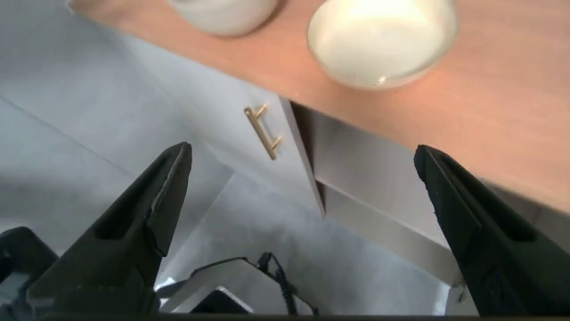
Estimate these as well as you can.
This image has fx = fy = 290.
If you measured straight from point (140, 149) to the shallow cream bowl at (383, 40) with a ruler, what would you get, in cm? 65.9 centimetres.
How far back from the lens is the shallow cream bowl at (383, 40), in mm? 294 millimetres.
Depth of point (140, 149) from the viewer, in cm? 74.7 centimetres.
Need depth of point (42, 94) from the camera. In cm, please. 52.6 centimetres.
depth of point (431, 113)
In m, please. 0.245 metres.
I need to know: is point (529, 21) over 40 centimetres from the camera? No.
